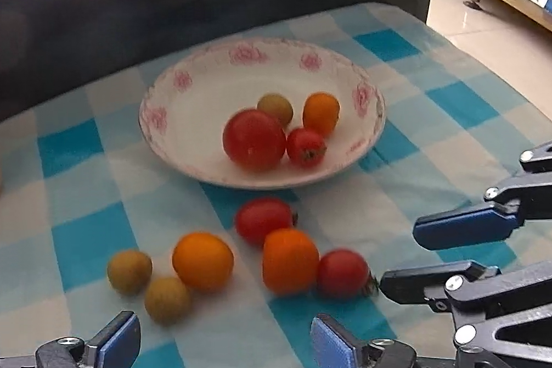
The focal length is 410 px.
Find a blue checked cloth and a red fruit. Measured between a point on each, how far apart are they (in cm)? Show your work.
Blue checked cloth: pixel (14, 276), depth ≈ 25.4 cm
Red fruit: pixel (261, 216), depth ≈ 24.1 cm
Offset across the image ≈ 17.1 cm
Depth offset = 25.4 - 24.1 = 1.3 cm
Distance = √(offset across the image² + depth offset²) = √(17.1² + 1.3²) = 17.1 cm
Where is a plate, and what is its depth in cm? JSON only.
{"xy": [188, 107], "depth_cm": 33.0}
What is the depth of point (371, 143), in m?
0.256
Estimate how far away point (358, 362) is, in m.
0.105
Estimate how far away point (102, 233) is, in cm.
27.3
